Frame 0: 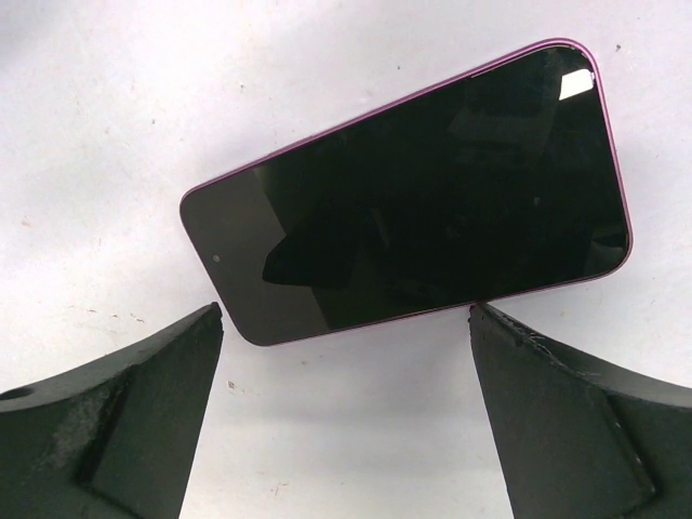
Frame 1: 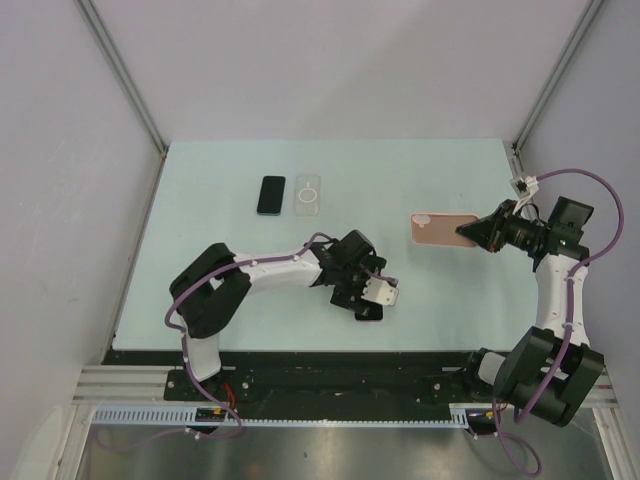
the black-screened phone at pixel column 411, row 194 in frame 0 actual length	155 mm
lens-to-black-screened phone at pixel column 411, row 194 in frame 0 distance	143 mm
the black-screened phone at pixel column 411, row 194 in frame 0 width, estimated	72 mm
